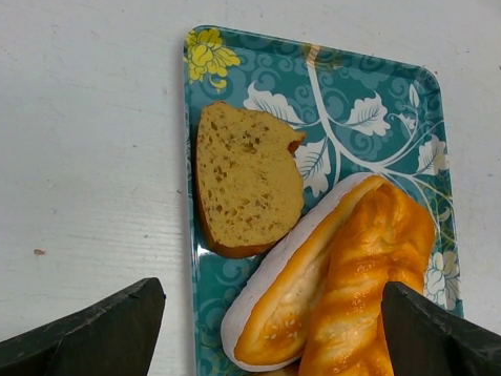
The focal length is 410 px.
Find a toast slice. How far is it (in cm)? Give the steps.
Location: (246, 178)
Endpoints: (248, 257), (250, 111)
Size in pixels = √((250 - 248)² + (257 - 111)²) = 146 px
Real size ≈ 11.5 cm
Depth = focal length · real size / size in pixels = 410 · 11.5 / 146 = 32.3 cm
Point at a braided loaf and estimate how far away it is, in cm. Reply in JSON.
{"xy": [366, 334], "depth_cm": 28.2}
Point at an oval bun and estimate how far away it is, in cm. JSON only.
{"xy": [293, 292], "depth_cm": 30.1}
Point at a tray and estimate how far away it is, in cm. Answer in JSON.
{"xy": [377, 103], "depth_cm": 40.8}
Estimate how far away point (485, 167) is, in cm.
46.7
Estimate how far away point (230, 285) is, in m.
0.33
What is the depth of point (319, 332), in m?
0.28
